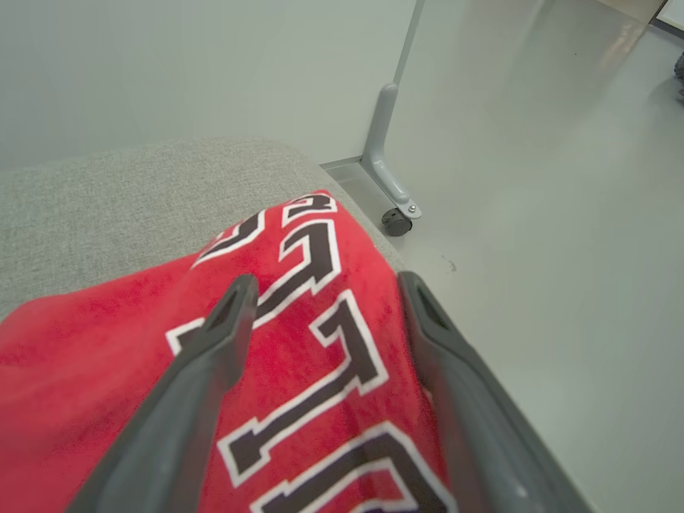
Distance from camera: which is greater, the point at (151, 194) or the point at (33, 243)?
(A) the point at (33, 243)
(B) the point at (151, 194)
B
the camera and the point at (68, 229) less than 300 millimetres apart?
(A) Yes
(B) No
A
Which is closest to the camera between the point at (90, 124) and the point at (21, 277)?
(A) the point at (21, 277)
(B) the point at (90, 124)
A
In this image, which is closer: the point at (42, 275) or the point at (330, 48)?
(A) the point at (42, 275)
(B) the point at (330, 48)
A
